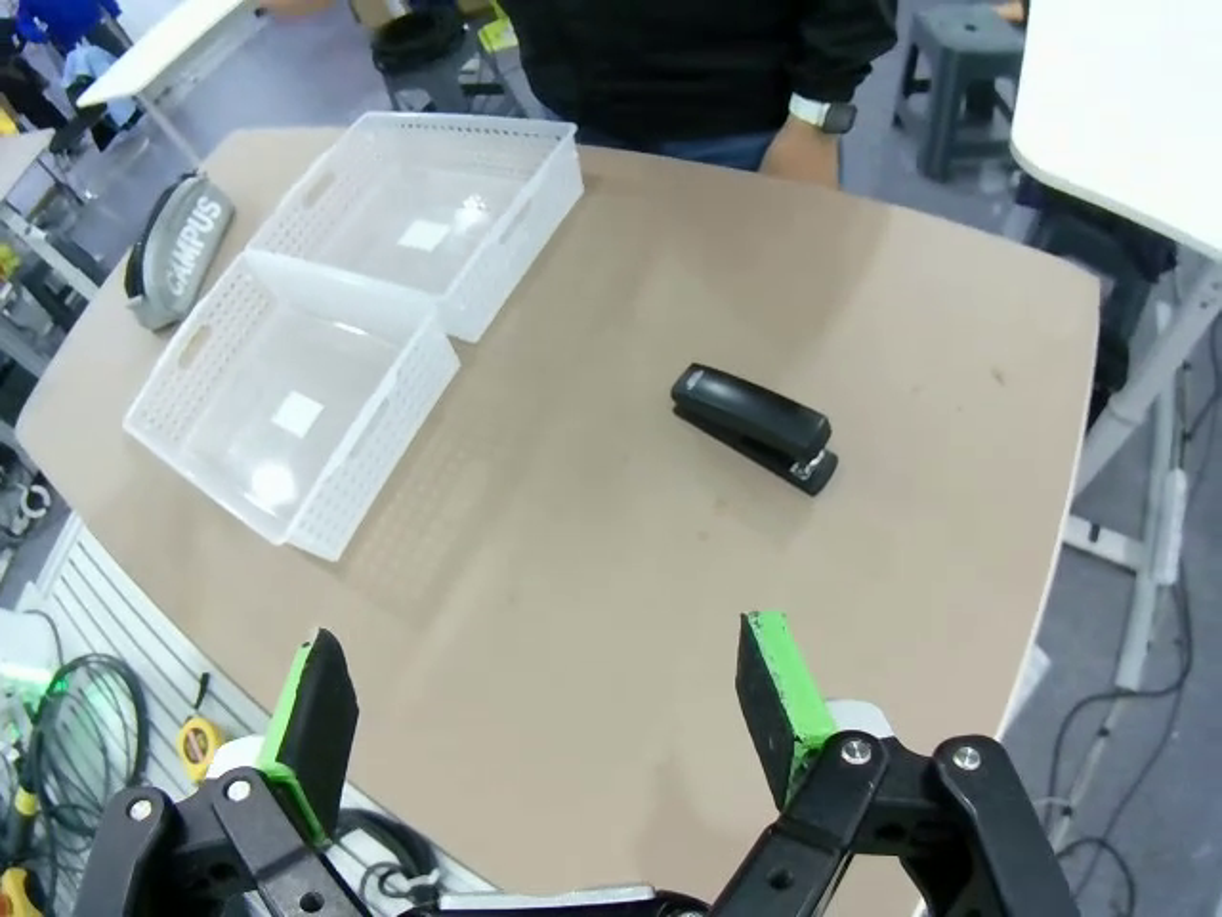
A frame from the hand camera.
est. length of the stapler:
11.8 centimeters
range to the stapler:
42.8 centimeters
